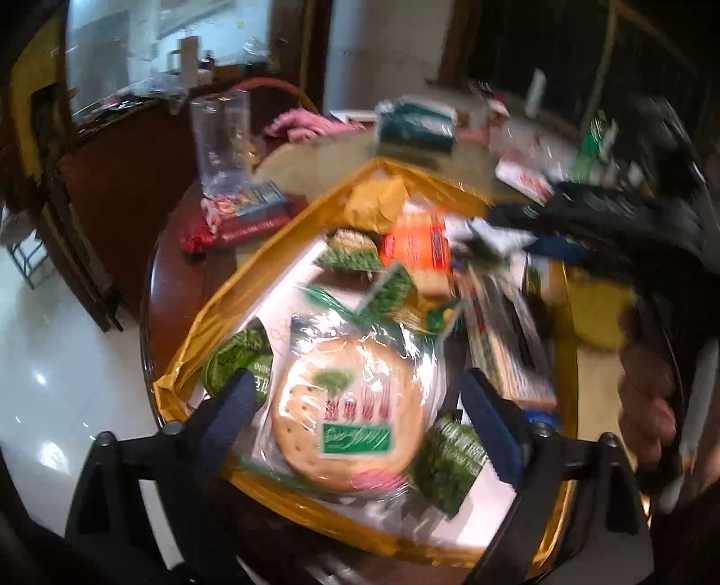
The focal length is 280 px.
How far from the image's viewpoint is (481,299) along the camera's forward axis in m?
0.159

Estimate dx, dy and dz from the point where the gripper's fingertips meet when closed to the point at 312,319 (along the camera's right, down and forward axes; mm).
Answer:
(-29, -20, 48)

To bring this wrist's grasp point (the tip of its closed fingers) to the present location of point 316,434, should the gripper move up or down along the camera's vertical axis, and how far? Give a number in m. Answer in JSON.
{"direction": "down", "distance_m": 0.027}

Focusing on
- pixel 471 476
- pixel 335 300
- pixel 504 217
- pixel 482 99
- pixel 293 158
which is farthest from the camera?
pixel 482 99

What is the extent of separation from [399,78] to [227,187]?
63.39 inches

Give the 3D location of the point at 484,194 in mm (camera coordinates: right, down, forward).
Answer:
(222, -180, 425)

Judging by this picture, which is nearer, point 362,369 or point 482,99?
point 362,369

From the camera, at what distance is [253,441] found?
0.399 feet

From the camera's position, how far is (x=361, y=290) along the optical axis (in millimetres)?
200

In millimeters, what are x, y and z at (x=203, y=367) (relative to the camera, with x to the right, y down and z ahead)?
(-77, 35, 120)

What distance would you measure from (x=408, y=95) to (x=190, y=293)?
5.744ft

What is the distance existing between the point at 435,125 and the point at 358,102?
1.502 meters

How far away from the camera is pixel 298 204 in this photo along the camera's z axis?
0.303 metres

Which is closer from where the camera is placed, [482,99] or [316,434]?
[316,434]

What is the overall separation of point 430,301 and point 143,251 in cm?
116.5

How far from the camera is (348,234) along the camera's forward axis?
0.691 ft

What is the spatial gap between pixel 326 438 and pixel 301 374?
0.107ft

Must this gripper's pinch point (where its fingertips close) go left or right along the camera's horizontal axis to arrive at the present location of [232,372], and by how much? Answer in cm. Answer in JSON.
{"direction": "left", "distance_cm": 6.1}

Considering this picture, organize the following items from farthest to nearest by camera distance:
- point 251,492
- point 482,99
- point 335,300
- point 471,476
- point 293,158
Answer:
point 482,99 > point 293,158 > point 335,300 > point 471,476 > point 251,492

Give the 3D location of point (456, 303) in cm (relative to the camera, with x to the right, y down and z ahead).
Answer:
(6.2, 0.4, 16.6)

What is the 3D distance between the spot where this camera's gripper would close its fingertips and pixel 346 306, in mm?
64

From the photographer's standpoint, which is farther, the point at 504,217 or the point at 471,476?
the point at 504,217

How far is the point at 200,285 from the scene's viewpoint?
24.1 cm

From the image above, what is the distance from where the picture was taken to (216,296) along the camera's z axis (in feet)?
0.459

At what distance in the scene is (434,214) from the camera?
0.792 feet

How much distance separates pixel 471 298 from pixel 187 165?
1.196 metres

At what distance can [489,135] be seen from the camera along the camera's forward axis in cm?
55.2
